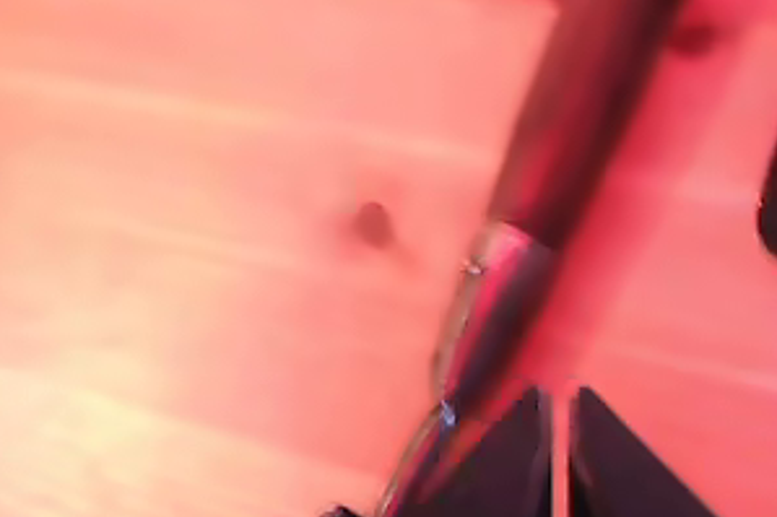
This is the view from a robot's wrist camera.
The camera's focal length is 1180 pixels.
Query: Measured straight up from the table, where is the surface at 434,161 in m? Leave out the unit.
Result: 0.000
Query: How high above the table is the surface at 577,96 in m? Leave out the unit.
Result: 0.026
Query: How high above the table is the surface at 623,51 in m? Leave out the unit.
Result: 0.023
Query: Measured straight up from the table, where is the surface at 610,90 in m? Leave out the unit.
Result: 0.022
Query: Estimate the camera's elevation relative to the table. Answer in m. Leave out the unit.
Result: 0.285
